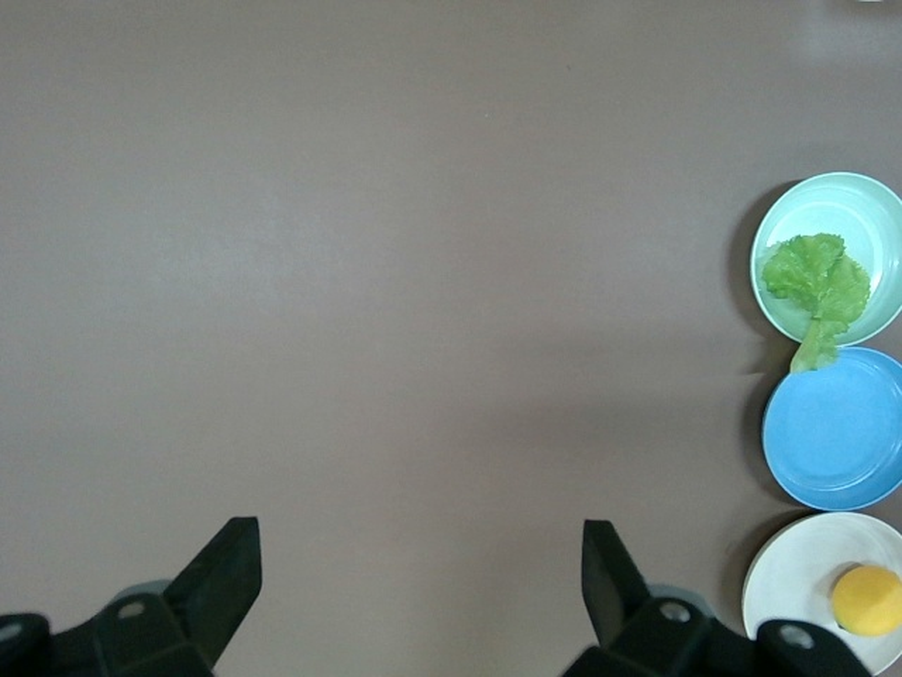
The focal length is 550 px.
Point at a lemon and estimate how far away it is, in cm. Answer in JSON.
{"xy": [864, 598], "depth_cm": 63.8}
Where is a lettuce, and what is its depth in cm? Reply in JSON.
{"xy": [813, 279], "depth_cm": 62.4}
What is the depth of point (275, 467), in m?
0.638
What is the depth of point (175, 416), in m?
0.627
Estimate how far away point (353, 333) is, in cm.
62.6
